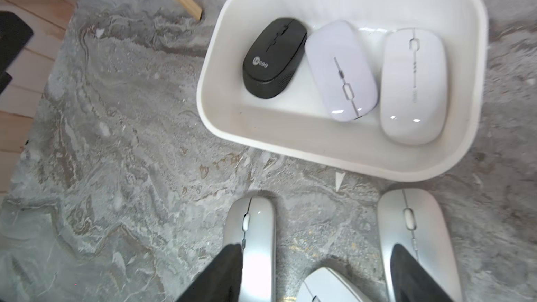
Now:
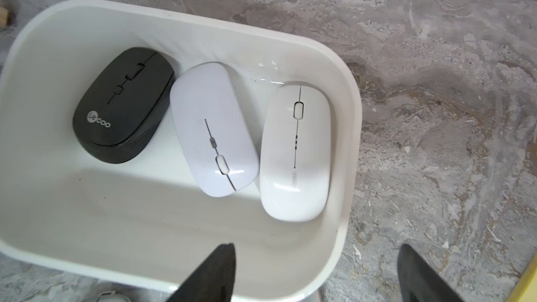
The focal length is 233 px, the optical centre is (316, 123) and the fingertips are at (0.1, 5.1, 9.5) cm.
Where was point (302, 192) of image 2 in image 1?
[421, 110]
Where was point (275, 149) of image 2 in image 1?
[394, 77]
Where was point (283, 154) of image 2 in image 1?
[402, 79]
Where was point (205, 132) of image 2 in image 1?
[335, 67]
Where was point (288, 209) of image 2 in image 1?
[406, 128]
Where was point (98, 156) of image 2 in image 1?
[255, 93]
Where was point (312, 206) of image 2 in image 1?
[430, 127]
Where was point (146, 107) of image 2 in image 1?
[291, 53]
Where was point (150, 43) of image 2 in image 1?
[292, 11]
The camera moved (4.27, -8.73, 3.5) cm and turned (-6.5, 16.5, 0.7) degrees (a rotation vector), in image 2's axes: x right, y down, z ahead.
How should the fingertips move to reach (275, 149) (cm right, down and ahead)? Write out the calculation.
In image 1: (394, 77)
Lens distortion: small
With the camera's turn undone = (394, 77) rotated by (6.5, -16.5, -0.7) degrees = (325, 51)
Disparity in y = 51 - 149 = -98 px
Pixels from centre = 51 - 123 = -72 px
Depth = (focal length * move down - pixels from centre * move ahead) / disparity = (233 * (-8.73) - (-72) * 3.5) / (-98) = (-2034.09 - (-252)) / (-98) = -1782.09 / (-98) = 18.2 cm
Right of the camera = (x - centre x) * depth / focal length = (275 - 316) * 18.2 / 233 = -3.2 cm
Down from the camera = (y - centre y) * depth / focal length = (149 - 123) * 18.2 / 233 = 2.0 cm
Offset = (right, down, depth) - fingertips = (-3.2, 2.0, 18.2) - (0.1, 5.1, 9.5) = (-3.3, -3.1, 8.7) cm
Is that point where the fingertips would close? no
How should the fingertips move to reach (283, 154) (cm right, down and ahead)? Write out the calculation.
In image 1: (402, 79)
Lens distortion: small
With the camera's turn undone = (402, 79) rotated by (6.5, -16.5, -0.7) degrees = (332, 54)
Disparity in y = 54 - 154 = -100 px
Pixels from centre = 54 - 123 = -69 px
Depth = (focal length * move down - pixels from centre * move ahead) / disparity = (233 * (-8.73) - (-69) * 3.5) / (-100) = (-2034.09 - (-241.5)) / (-100) = -1792.59 / (-100) = 17.9 cm
Right of the camera: about -2.6 cm
Down from the camera: about 2.2 cm
Offset = (right, down, depth) - fingertips = (-2.6, 2.2, 17.9) - (0.1, 5.1, 9.5) = (-2.7, -2.9, 8.4) cm
Is that point where the fingertips would close? no
